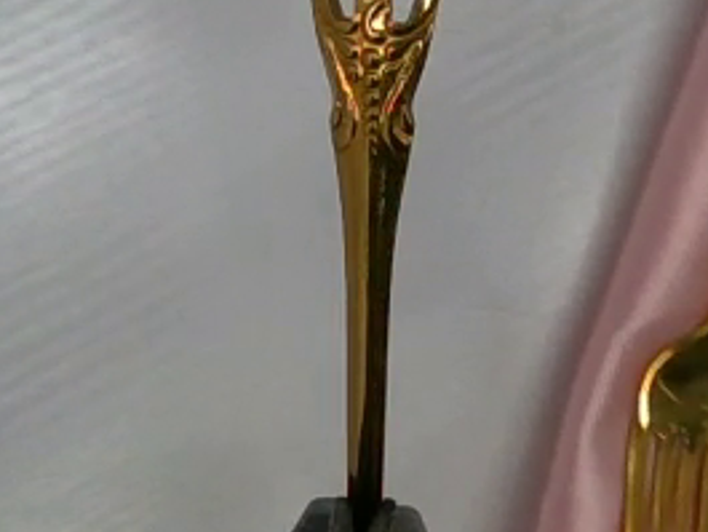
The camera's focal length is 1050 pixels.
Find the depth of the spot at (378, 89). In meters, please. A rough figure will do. 0.13 meters
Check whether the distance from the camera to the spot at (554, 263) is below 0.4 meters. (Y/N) Y
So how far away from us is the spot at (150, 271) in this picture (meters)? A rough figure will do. 0.21 meters
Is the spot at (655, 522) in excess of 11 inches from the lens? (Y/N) N
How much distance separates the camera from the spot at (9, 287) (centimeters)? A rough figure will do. 21 centimeters
